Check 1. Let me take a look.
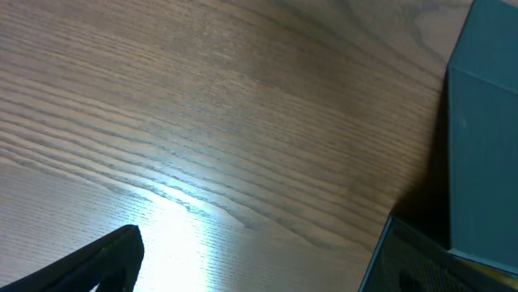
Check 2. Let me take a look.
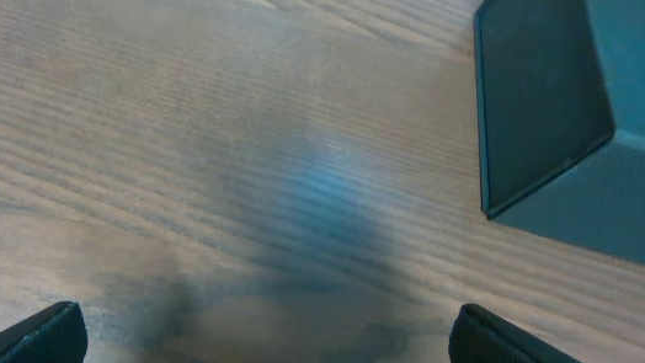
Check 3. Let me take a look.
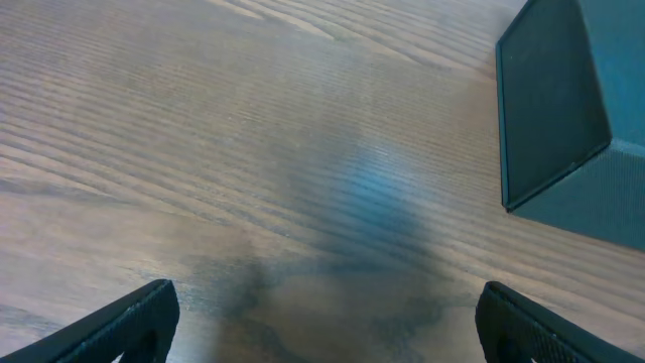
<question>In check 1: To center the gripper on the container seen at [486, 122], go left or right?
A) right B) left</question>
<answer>A) right</answer>
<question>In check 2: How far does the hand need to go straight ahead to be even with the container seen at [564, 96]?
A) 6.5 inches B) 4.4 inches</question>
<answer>B) 4.4 inches</answer>
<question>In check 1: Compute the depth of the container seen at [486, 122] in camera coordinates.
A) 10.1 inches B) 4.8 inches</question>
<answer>A) 10.1 inches</answer>
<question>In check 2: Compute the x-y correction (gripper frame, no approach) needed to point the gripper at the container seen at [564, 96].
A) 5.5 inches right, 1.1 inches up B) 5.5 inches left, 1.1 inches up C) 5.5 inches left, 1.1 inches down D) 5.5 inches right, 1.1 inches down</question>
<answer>A) 5.5 inches right, 1.1 inches up</answer>
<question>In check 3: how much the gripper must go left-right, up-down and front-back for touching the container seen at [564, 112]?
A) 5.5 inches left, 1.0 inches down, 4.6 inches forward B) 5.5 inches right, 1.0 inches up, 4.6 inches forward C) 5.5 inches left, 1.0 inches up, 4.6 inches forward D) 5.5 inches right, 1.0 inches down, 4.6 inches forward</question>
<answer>B) 5.5 inches right, 1.0 inches up, 4.6 inches forward</answer>
